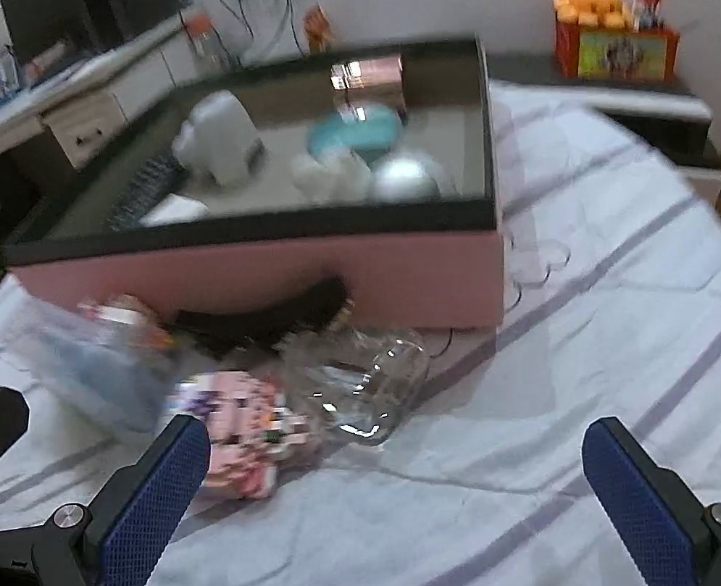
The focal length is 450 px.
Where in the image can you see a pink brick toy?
(250, 437)

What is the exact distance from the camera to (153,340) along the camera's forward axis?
0.196 meters

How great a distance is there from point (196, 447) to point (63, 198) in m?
0.254

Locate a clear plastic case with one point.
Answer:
(90, 371)

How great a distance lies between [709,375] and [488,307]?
0.102m

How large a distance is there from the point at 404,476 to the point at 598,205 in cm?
17.6

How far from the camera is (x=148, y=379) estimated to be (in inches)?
6.83

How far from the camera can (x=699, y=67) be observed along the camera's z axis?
99.6 cm

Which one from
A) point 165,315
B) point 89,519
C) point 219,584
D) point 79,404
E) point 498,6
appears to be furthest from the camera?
point 498,6

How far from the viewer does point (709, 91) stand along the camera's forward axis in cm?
104.2

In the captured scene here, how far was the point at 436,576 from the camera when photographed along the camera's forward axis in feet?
0.403

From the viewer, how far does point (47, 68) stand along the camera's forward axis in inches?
51.77

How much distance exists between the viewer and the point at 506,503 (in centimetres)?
13.4

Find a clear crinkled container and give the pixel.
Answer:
(366, 379)

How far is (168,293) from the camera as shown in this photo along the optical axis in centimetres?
19.8

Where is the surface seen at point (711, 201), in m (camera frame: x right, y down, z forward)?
(0.952, -0.257, 0.927)

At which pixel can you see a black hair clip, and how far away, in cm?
(264,314), 18.1 cm

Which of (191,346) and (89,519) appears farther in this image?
(191,346)

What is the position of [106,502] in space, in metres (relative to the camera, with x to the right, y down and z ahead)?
(-0.051, 0.041, 0.070)

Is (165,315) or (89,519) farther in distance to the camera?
(165,315)

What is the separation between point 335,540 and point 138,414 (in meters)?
0.095
